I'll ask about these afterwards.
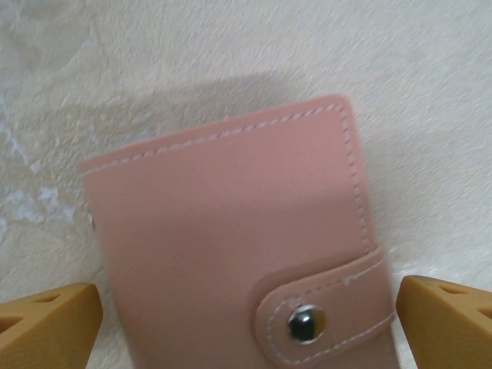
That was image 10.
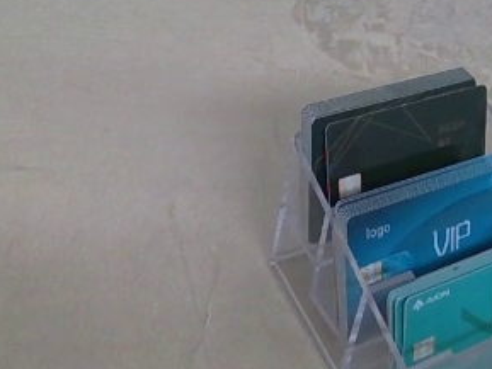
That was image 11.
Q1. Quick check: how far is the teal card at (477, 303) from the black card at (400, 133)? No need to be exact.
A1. 3 in

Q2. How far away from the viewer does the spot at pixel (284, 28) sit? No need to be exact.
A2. 16 in

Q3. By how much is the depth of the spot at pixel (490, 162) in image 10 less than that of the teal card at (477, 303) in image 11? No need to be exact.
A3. 7 in

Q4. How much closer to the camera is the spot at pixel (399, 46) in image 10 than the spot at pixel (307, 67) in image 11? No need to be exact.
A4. 11 in

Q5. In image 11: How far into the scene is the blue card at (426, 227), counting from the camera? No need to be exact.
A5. 11 in

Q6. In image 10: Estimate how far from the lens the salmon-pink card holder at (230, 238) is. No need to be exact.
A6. 3 in

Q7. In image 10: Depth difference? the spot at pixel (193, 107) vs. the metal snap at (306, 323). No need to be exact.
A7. 1 in

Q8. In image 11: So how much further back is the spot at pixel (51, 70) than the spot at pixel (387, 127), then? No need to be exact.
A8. 3 in

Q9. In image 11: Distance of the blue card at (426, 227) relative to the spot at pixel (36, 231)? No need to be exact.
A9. 7 in

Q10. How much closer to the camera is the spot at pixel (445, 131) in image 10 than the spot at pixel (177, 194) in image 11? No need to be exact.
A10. 8 in

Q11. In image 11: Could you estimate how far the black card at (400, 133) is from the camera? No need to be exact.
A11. 11 in

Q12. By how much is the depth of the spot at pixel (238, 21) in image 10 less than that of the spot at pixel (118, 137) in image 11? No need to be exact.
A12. 9 in

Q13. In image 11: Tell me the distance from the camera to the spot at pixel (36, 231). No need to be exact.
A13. 11 in

